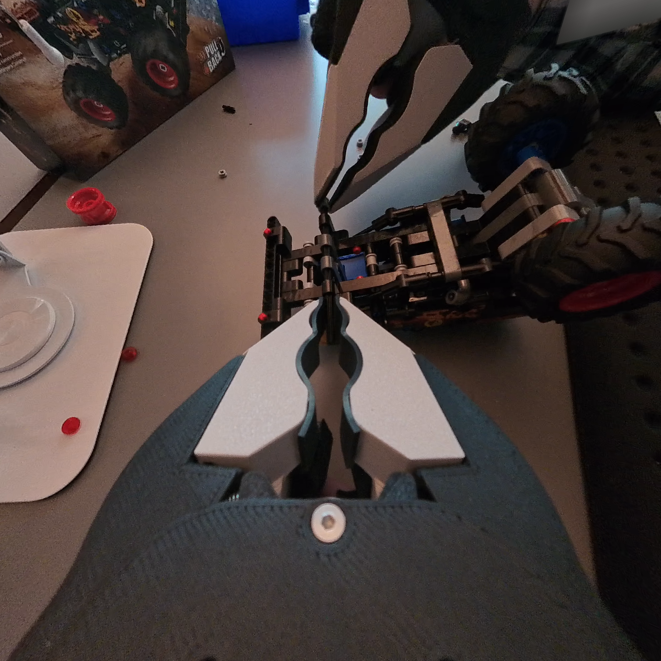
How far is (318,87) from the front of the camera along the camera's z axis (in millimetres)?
355

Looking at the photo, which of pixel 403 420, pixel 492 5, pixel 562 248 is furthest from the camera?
pixel 492 5

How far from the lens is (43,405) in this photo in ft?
0.635

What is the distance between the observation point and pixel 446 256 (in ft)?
0.468

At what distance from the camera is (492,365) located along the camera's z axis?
19.3cm

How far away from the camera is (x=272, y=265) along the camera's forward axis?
0.577 feet

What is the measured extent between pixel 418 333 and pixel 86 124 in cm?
38.0

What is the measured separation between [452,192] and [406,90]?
13.7 cm

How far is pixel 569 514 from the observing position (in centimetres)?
15.5

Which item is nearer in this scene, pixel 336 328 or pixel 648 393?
pixel 336 328

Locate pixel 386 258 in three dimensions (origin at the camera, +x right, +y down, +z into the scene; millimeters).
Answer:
(35, -45, 175)

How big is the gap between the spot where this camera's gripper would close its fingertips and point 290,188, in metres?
0.185

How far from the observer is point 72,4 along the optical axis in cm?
23.5

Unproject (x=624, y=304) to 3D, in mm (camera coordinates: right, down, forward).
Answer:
(119, -11, 113)

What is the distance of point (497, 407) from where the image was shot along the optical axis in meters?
0.181

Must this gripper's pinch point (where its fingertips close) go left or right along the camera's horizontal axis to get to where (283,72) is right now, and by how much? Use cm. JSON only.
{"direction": "left", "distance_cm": 6.4}

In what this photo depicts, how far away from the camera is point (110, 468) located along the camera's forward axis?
0.177 meters

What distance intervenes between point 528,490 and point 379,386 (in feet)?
0.131

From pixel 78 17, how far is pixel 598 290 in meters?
0.435

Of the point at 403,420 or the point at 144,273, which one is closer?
the point at 403,420

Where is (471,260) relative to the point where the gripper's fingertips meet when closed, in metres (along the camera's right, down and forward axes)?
(0.076, -0.022, -0.002)

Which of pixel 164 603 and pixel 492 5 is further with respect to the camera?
pixel 492 5

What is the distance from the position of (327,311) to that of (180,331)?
141 mm

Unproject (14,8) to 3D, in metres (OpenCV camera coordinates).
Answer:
(-0.242, -0.247, 0.213)

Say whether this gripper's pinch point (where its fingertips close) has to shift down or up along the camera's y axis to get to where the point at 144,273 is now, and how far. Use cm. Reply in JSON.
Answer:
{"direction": "up", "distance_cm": 3.4}

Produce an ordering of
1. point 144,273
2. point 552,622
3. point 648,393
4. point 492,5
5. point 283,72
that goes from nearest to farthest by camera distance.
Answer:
point 552,622, point 492,5, point 648,393, point 144,273, point 283,72

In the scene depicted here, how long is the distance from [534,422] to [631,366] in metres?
0.065
